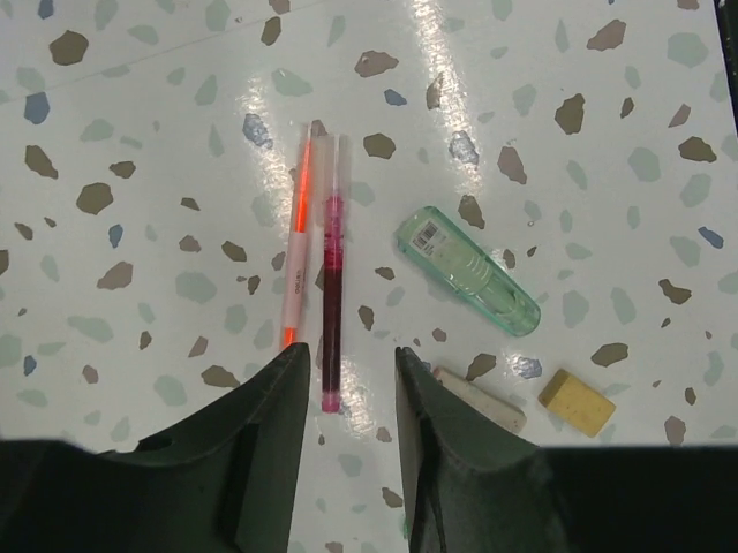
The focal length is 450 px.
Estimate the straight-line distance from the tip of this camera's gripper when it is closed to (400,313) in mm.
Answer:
91

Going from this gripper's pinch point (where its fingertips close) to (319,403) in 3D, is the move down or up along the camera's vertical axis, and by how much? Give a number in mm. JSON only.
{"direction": "down", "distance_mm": 43}

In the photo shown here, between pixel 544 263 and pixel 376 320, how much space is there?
0.093 m

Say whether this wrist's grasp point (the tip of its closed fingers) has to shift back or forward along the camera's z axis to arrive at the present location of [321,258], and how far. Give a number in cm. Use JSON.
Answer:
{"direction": "forward", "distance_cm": 8.3}

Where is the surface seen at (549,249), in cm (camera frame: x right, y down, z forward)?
(9.0, -1.6, 23.4)

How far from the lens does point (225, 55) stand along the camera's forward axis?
217mm

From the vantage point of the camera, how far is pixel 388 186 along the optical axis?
22.8 cm

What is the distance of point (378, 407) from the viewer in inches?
9.61

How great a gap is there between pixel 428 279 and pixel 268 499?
0.539 feet

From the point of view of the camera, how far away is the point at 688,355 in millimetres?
245

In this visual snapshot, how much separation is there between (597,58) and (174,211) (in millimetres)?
225

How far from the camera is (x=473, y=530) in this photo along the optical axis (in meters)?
0.047

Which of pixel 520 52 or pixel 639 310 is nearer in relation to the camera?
pixel 520 52

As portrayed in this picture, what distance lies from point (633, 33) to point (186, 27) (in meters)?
0.219

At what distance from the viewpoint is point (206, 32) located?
0.215 meters

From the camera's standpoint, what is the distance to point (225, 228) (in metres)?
0.229

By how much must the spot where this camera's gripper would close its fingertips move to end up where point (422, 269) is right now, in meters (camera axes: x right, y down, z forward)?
(0.032, -0.030, 0.086)

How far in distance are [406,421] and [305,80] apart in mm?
186

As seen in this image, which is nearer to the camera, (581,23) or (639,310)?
(581,23)

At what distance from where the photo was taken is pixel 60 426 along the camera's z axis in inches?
9.48

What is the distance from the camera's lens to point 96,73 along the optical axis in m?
0.216

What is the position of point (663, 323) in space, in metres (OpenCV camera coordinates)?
(0.156, 0.023, 0.242)

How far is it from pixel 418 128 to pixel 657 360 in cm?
18.1

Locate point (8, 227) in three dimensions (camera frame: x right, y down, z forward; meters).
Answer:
(-0.186, -0.027, 0.225)
